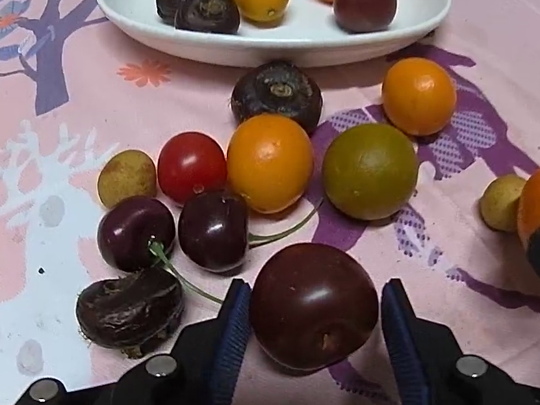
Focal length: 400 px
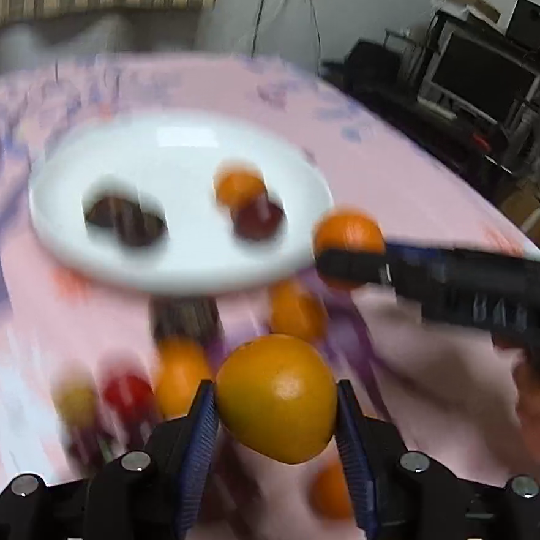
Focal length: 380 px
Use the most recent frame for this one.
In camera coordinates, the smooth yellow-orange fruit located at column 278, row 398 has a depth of 10.8 centimetres.
